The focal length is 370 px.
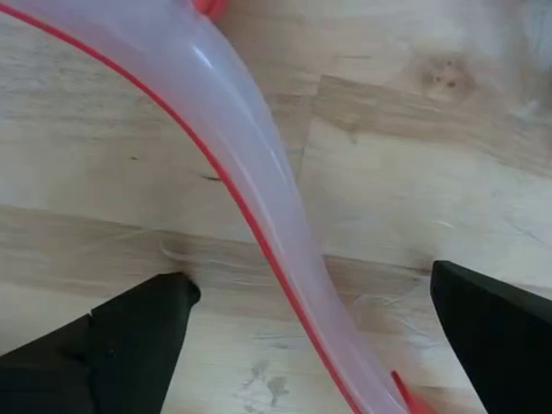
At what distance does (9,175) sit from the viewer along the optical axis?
91 mm

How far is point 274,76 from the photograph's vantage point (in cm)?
8.5

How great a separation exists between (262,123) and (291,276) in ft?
0.134

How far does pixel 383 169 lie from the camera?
3.80 inches

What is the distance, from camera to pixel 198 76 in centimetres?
8.7

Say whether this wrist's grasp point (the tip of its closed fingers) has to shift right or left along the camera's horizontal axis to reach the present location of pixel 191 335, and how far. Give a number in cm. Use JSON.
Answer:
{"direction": "left", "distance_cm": 3.4}

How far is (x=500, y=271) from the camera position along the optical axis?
106 millimetres

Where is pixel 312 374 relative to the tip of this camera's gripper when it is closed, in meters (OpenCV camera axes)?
(0.002, 0.030, 0.001)

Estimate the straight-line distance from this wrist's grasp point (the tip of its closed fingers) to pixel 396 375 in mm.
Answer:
42

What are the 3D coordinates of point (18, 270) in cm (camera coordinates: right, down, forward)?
(-7.3, 1.8, 10.3)

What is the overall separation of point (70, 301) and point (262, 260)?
5.8 cm

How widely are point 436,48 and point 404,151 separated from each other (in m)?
0.025

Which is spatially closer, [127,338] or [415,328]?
[127,338]

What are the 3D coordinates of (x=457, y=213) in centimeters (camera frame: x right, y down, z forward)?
(4.9, 0.2, 10.1)

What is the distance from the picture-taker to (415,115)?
0.303 ft

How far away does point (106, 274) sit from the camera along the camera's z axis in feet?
0.337

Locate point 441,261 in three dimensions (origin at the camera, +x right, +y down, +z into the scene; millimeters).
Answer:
(45, 15, 103)

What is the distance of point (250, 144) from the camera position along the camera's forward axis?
92mm

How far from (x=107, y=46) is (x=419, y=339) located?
114 millimetres

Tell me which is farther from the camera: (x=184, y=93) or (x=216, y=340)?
(x=216, y=340)

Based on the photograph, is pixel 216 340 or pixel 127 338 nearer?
pixel 127 338

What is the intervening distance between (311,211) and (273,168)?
0.015 meters

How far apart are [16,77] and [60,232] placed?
1.55 inches

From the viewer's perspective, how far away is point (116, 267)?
0.333ft

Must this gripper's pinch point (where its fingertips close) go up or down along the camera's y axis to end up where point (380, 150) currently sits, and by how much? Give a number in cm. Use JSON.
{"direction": "up", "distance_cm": 3.5}
